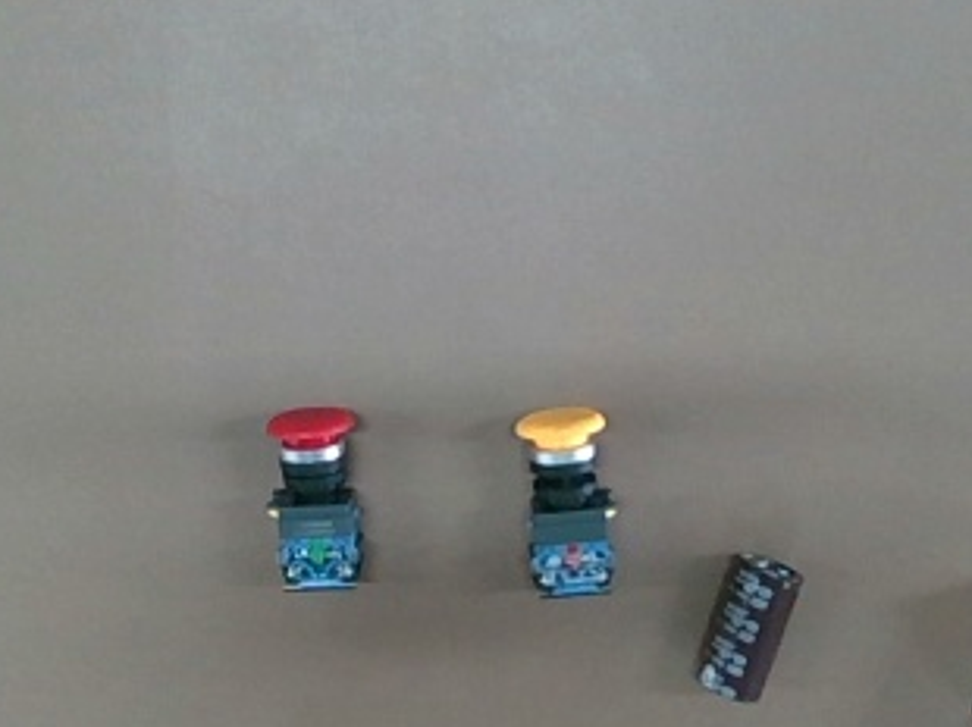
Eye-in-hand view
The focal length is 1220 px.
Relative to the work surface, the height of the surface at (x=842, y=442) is 0 mm.
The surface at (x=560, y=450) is 28 mm above the work surface.
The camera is 540 mm above the work surface.
